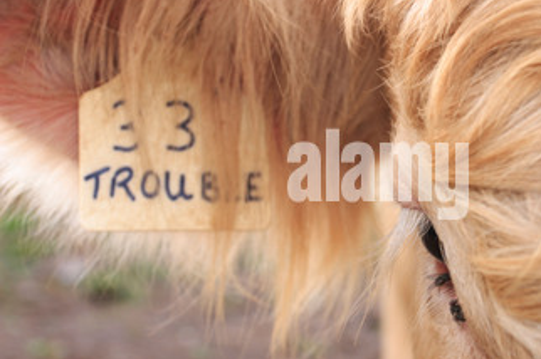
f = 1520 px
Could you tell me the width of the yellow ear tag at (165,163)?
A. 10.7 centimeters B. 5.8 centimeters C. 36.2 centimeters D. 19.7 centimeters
B
